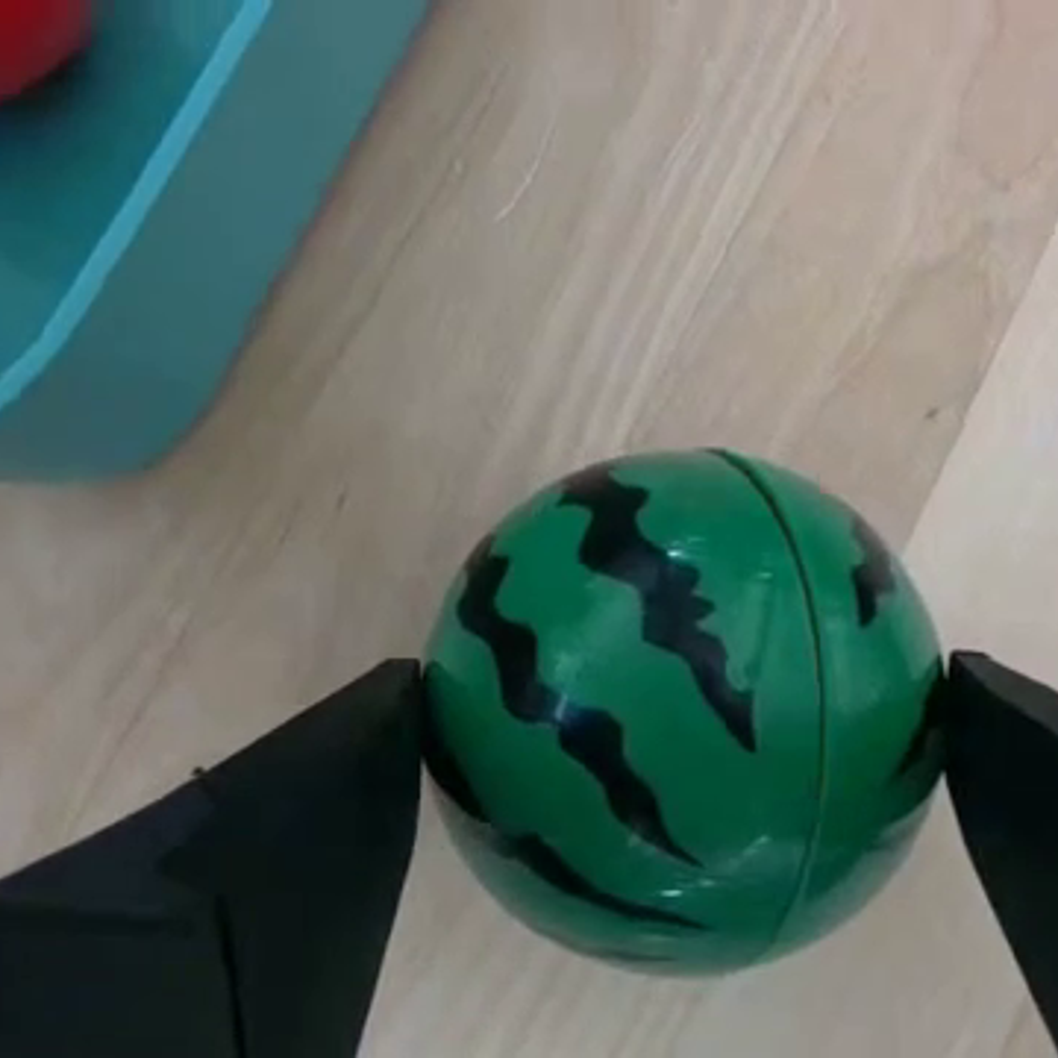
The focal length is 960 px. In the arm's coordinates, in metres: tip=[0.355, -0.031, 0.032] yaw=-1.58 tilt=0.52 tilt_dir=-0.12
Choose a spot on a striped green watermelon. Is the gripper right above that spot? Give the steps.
Striped green watermelon: pixel (680, 706)
Going straight down, the gripper lands at: (681, 695)
Error right in the image ≈ -0.004 m
Error up in the image ≈ -0.001 m
Image right, in the arm's axes = (cos(yaw), sin(yaw)) = (cos(-1.58), sin(-1.58)) = (-0.009, -1.000)
Image up, in the arm's axes = (-sin(yaw), cos(yaw)) = (1.000, -0.009)
Move = error right × image right + error up × image up = -0.004 × (-0.009, -1.000) + (-0.001) × (1.000, -0.009) = (-0.001, 0.004) m
Goal = tip + move = (0.355, -0.031) + (-0.001, 0.004) = (0.354, -0.027) m
Distance to move = √((-0.001)² + 0.004²) = 0.004 m
Lined up (within 0.02 m)? 0.004 < 0.02, so yes
